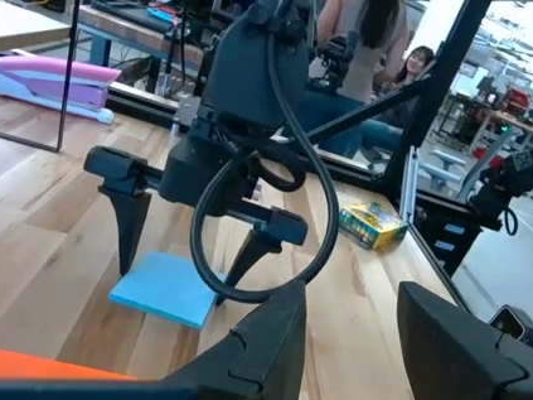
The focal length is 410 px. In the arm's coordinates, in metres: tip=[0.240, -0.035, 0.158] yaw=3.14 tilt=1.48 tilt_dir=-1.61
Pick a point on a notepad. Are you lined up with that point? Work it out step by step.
Notepad: at (161, 290)
Where the gripper would land if it went straight down: below the picture
Offset right in the picture ≈ -0.092 m
Offset up in the picture ≈ 0.205 m
Picture right, in the arm's axes = (cos(yaw), sin(yaw)) = (cos(3.14), sin(3.14)) = (-1.000, 0.002)
Picture up, in the arm's axes = (-sin(yaw), cos(yaw)) = (-0.002, -1.000)
Move = offset right · picture right + offset up · picture up = -0.092 · (-1.000, 0.002) + 0.205 · (-0.002, -1.000) = (0.092, -0.205) m
Target = tip + move = (0.240, -0.035) + (0.092, -0.205) = (0.332, -0.240) m
Distance to move = √(0.092² + (-0.205)²) = 0.225 m
Lined up (within 0.02 m)? 0.225 ≥ 0.02, so no
